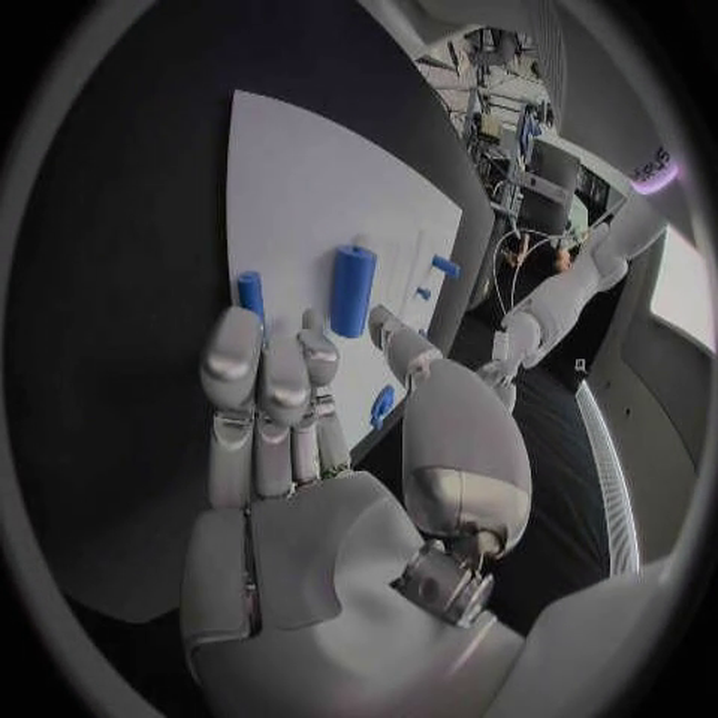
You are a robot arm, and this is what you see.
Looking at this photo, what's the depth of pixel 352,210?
15.1cm
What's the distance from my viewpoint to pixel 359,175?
14.0cm
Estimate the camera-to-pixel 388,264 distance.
21.5cm
